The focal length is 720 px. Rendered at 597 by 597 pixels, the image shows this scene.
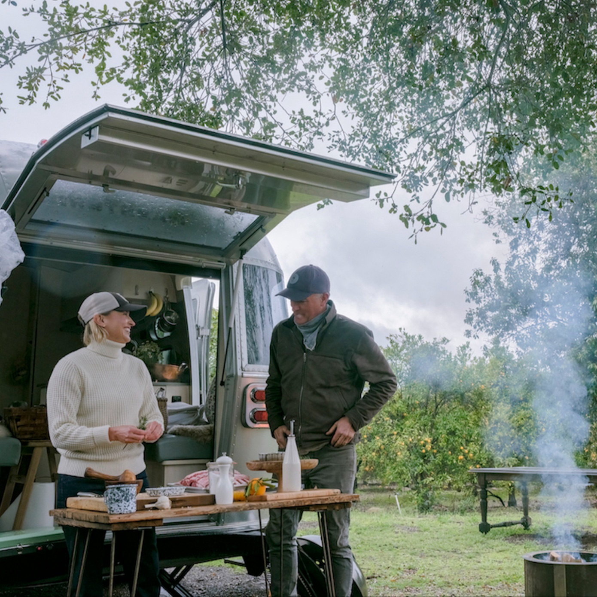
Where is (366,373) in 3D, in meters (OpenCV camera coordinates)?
(0.34, 0.37, 3.59)

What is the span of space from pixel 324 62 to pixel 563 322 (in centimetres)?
605

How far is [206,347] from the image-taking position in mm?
5320

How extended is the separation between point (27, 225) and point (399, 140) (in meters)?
5.45

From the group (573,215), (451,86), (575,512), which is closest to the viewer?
(451,86)

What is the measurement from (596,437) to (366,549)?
4590 millimetres

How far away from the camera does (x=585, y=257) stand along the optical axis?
1179cm

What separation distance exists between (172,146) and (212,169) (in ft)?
1.13

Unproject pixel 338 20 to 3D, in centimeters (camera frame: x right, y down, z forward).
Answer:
(46, -321, 826)

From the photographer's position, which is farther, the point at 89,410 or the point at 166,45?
the point at 166,45

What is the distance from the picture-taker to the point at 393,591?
650cm

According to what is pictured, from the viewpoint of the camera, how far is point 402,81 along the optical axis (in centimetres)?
873

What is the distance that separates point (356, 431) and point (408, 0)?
6.09m

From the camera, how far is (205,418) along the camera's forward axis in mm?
4805

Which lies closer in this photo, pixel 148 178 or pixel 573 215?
pixel 148 178

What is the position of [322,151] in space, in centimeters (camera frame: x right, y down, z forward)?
(30, -187, 912)

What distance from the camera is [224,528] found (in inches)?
159

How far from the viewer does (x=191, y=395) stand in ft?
19.1

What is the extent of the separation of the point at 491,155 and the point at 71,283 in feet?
13.3

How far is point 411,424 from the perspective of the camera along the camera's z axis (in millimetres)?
10680

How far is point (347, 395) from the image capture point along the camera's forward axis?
3.62 m

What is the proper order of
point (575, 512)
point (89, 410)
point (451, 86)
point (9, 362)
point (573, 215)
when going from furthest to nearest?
point (573, 215), point (575, 512), point (451, 86), point (9, 362), point (89, 410)
